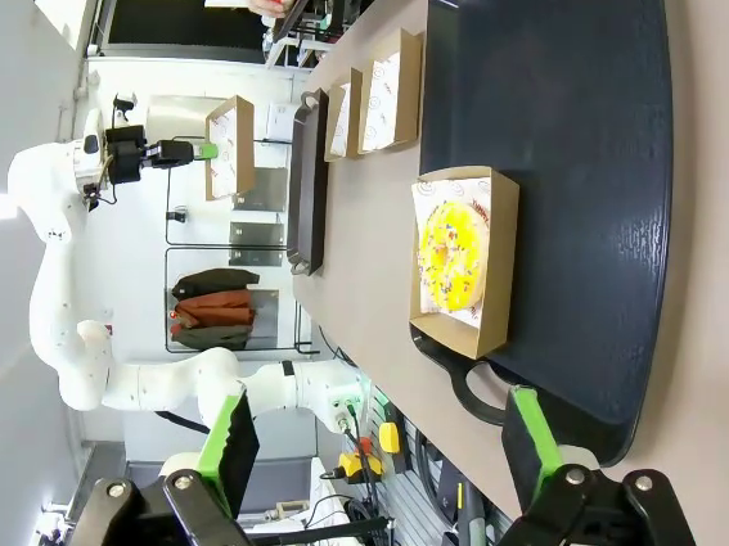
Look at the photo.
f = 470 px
> how far is the spot at 161,359 from the spot at 336,532 in real life
I need it in mm. A rough figure will do.
4016 mm.
> how far is the spot at 347,7 from the spot at 697,251 in real life
I need it in mm. A rough figure will do.
3561 mm.
> how far is the spot at 190,96 from the spot at 529,478 in real life
I need it in mm. A rough figure will do.
4740 mm.
> Can you tell if the spot at 575,141 is more than 570 mm away from the camera? Answer yes or no.
No.
> Tell me which of the spot at 161,359 and the spot at 347,7 is more distant from the lens.
The spot at 161,359.
> How far back from the lens is the spot at 529,478? I need it in mm. A rough figure will do.
102 mm.
> Relative to the camera, is the spot at 190,96 farther off than the spot at 336,532? Answer yes or no.
Yes.
> Give me the depth of the spot at 697,251. I need it in mm. A rough figure will do.
203 mm.
